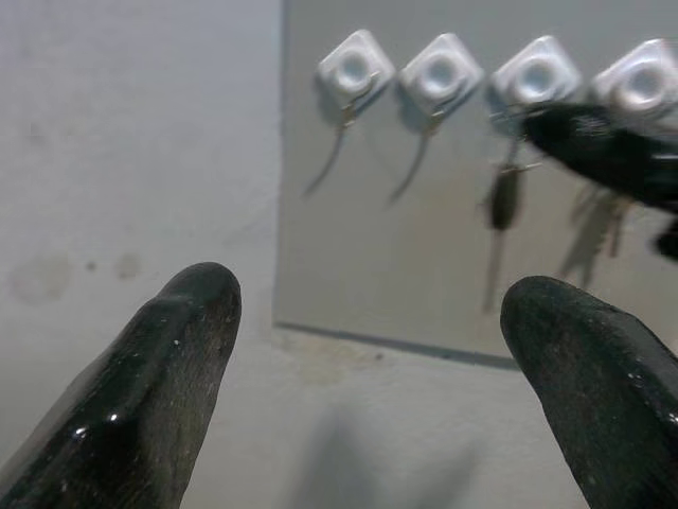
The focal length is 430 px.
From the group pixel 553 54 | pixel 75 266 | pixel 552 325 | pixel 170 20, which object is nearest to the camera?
pixel 552 325

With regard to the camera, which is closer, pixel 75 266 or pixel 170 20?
pixel 170 20

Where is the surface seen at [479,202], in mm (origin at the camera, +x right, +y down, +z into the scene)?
(98, -39, 305)

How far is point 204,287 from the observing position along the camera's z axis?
0.086 meters

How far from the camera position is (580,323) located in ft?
0.247

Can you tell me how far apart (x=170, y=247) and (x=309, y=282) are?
126mm

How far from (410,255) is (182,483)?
26.6 centimetres

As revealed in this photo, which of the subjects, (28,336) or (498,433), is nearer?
(498,433)

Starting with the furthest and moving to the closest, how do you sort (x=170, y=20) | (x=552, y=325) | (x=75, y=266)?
(x=75, y=266)
(x=170, y=20)
(x=552, y=325)

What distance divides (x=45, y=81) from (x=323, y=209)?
259 mm

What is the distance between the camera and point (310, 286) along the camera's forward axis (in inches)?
13.74

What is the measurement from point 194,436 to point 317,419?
0.323 metres

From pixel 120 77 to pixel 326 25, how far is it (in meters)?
0.173

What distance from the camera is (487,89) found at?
0.287m

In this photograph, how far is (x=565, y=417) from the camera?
0.258 feet

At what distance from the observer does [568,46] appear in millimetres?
272

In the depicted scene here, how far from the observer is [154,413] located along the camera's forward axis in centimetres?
6.0

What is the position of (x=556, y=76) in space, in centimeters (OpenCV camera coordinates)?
(13.7, -11.5, 27.2)

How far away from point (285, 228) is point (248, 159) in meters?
0.061

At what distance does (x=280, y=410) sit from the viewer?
1.266ft

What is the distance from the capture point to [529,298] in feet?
0.305

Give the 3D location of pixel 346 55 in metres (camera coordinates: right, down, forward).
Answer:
(0.004, -0.139, 0.295)

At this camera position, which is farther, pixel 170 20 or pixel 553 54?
pixel 170 20
